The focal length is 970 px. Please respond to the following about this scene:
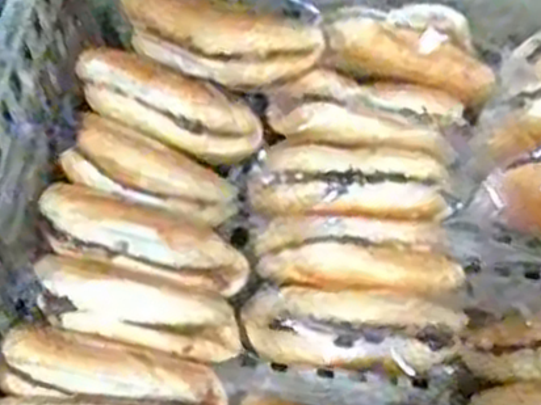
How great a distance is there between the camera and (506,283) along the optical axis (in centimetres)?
70.3

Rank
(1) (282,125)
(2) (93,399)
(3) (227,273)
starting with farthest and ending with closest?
(1) (282,125)
(3) (227,273)
(2) (93,399)

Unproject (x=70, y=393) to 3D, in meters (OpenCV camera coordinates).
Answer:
(-0.120, 0.115, 0.580)

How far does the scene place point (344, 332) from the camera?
23.00 inches

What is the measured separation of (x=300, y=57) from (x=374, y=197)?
11.5cm

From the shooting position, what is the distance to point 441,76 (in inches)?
27.95

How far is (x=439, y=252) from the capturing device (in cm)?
64.2

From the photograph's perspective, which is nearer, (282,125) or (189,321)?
(189,321)

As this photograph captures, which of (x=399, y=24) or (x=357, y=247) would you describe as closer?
(x=357, y=247)

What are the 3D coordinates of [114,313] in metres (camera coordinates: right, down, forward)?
(-0.096, 0.069, 0.599)

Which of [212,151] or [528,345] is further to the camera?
[212,151]

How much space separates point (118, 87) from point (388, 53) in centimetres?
19.4

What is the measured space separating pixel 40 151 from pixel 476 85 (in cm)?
31.7

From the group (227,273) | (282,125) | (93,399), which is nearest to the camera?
(93,399)

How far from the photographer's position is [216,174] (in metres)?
0.697

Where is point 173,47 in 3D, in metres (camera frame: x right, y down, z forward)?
(-0.067, -0.107, 0.683)

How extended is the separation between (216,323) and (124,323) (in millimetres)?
56

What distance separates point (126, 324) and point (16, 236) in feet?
0.418

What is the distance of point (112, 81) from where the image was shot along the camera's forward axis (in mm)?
696

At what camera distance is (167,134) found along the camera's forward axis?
69.2 centimetres

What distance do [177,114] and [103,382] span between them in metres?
0.201

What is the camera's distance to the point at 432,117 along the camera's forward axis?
0.696 m

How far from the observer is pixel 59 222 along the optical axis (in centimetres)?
62.9
